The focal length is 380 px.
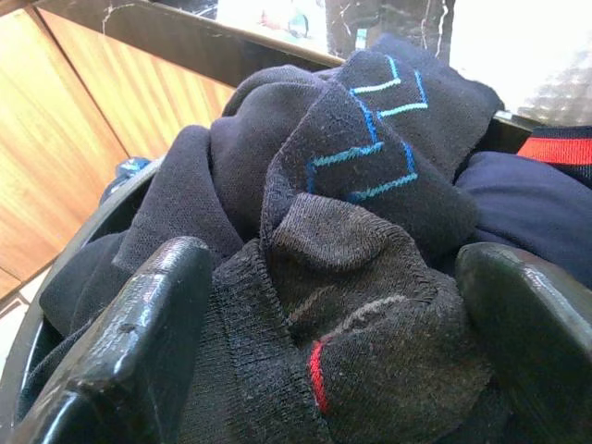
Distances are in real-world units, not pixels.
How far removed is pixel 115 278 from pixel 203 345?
0.147ft

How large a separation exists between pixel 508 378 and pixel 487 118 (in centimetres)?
13.0

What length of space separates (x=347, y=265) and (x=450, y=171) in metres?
0.075

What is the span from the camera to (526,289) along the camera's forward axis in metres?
0.074

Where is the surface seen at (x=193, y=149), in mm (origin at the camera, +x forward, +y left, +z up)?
(137, 38, 26)

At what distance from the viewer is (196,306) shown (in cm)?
8.8

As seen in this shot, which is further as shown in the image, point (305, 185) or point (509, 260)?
point (305, 185)

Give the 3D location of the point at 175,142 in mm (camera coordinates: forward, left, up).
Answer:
(142, 47, 30)

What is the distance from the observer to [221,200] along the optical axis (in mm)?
129

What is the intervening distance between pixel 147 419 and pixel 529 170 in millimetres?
149

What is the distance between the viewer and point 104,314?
0.221ft

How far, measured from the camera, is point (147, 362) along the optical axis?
0.062 meters

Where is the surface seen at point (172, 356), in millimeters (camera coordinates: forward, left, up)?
(71, 24, -26)

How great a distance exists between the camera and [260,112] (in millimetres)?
132

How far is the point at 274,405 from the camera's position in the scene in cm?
8.8

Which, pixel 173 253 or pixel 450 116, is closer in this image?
pixel 173 253

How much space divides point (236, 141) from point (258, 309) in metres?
0.059

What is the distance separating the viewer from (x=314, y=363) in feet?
0.297

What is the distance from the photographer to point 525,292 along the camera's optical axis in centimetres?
7.4

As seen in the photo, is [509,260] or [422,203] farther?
[422,203]

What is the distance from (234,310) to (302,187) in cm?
4.4
